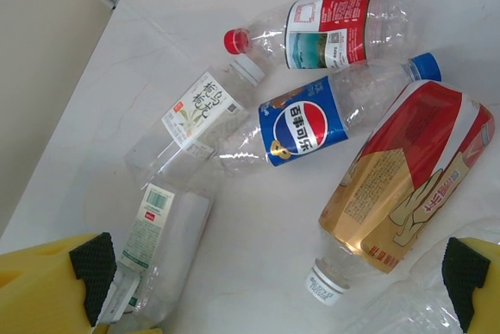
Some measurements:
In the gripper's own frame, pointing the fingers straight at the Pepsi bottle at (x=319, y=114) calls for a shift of 1.5 inches to the right and 2.1 inches down.
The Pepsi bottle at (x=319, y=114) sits 12.1 inches from the camera.
